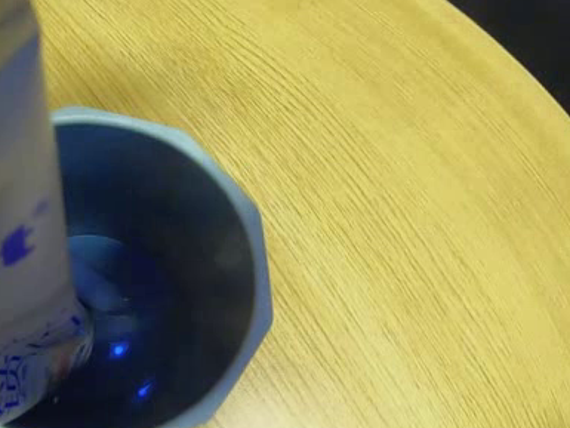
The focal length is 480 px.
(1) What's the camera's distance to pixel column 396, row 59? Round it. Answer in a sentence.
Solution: Along the camera's viewing axis, pixel column 396, row 59 is 13 inches out.
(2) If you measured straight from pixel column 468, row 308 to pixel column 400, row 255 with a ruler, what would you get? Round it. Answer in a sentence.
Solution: Measured in 3D, the distance from pixel column 468, row 308 to pixel column 400, row 255 is 2 inches.
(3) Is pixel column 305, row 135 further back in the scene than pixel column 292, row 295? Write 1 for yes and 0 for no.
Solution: 1
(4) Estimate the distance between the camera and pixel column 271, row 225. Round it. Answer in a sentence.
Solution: Looking through the camera, pixel column 271, row 225 is about 9 inches away.
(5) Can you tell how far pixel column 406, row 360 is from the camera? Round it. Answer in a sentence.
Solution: As far as I can tell, pixel column 406, row 360 is 9 inches from the camera.
